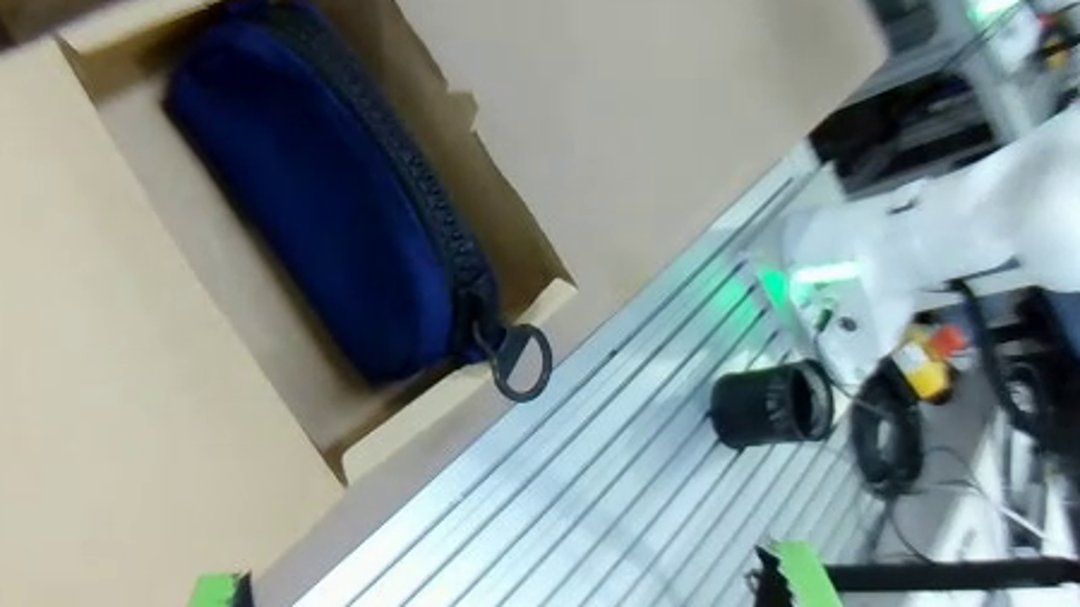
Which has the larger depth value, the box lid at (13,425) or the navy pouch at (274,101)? The navy pouch
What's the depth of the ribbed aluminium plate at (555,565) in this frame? 28.7 in
